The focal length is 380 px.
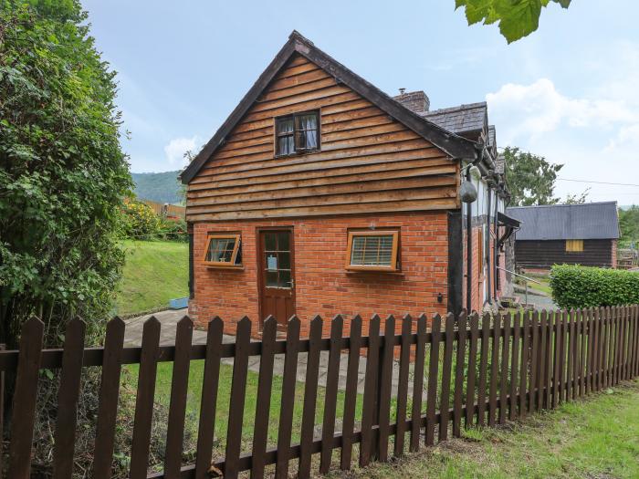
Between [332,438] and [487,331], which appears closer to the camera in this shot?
[332,438]

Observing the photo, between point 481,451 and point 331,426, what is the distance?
141cm

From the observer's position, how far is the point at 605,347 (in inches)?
203

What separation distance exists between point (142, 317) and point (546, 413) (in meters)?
9.62

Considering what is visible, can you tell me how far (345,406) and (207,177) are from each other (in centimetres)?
747

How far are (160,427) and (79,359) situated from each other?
4.95ft

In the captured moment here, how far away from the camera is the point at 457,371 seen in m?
3.58

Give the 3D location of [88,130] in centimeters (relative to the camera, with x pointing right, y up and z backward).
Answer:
(-166, 78, -271)

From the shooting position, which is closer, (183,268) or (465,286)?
(465,286)

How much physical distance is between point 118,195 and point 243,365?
1.70 m

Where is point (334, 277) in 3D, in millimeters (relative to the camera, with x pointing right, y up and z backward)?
(293, -745, -7363)

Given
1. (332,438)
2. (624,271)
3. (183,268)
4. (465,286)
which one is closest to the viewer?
(332,438)

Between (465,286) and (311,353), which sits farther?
(465,286)

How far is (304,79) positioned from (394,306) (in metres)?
4.94

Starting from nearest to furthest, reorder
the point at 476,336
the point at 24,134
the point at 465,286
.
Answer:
the point at 24,134
the point at 476,336
the point at 465,286

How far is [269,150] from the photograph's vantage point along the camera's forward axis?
830 cm

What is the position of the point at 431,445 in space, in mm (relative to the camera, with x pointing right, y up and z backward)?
(992, -1831, -3361)

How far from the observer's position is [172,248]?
1777cm

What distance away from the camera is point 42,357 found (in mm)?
1923

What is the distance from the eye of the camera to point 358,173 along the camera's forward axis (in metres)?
7.16

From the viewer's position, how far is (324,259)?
7477mm

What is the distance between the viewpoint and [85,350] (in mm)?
2039

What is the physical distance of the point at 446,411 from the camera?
3469 mm
